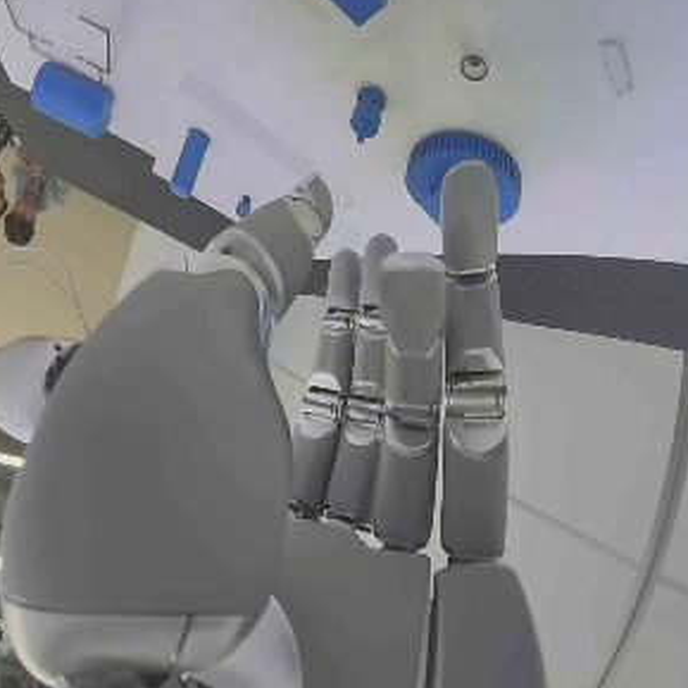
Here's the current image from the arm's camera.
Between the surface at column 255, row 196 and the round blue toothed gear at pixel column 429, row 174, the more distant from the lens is the surface at column 255, row 196.
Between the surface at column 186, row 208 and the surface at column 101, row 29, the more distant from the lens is the surface at column 186, row 208.
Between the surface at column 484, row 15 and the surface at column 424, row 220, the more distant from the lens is the surface at column 424, row 220.
